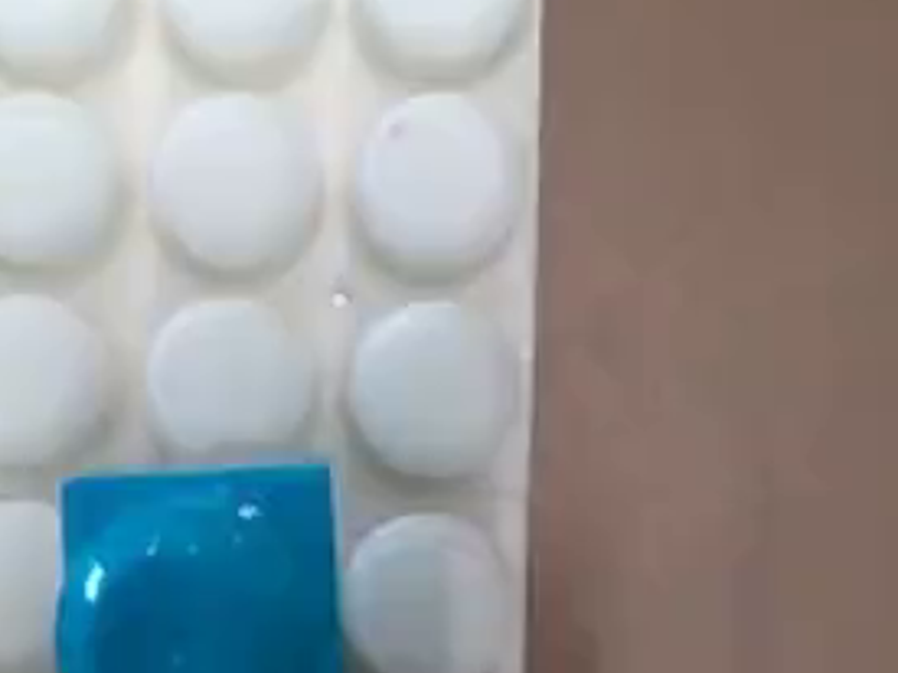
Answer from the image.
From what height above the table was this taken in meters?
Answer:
0.227
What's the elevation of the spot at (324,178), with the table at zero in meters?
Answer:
0.031
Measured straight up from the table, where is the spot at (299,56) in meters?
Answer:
0.031
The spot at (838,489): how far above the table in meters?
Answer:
0.000
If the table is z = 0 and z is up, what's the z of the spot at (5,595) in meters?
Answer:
0.036
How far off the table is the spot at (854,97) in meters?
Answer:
0.000
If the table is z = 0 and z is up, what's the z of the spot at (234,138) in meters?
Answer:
0.036
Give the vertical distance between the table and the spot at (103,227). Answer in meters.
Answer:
0.033
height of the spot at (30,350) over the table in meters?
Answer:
0.035
